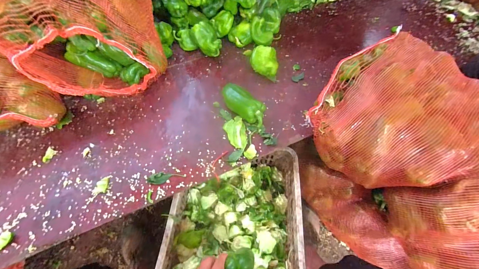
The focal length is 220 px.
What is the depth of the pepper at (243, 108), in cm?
66.3
